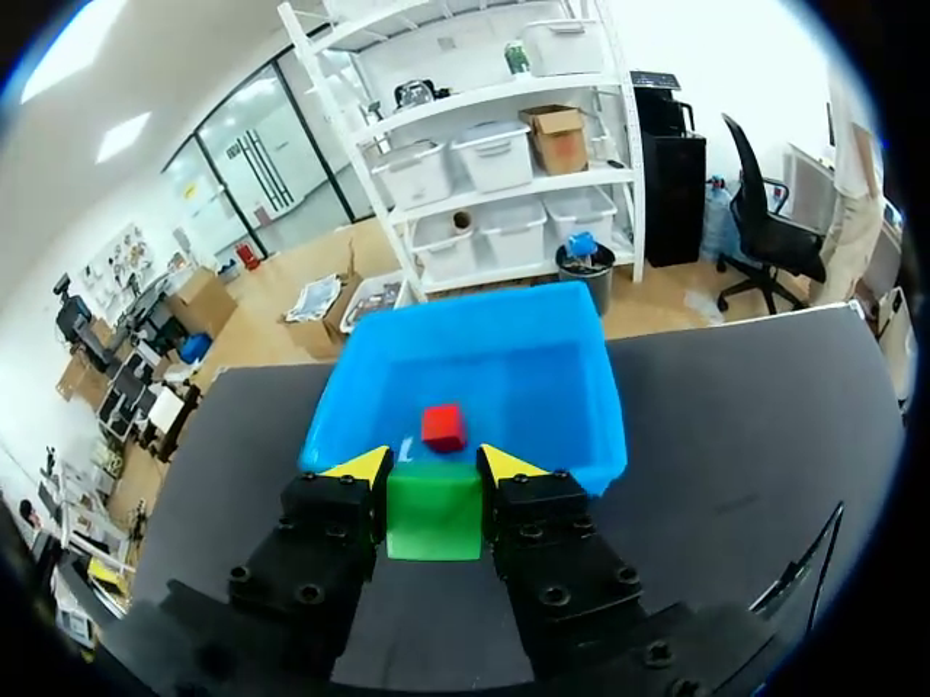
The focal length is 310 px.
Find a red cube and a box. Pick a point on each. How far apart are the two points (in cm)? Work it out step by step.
Red cube: at (443, 424), depth: about 23.7 cm
Box: at (567, 378), depth: about 25.9 cm
Difference across the image: about 11.4 cm
Depth difference = 25.9 - 23.7 = 2.2 cm
Total distance = sqrt(difference across the image^2 + depth difference^2) = sqrt(11.4^2 + 2.2^2) = 11.6 cm
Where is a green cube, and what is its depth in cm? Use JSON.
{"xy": [433, 508], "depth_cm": 9.0}
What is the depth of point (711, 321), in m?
0.97
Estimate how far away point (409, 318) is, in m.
0.29
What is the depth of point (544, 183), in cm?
103.0
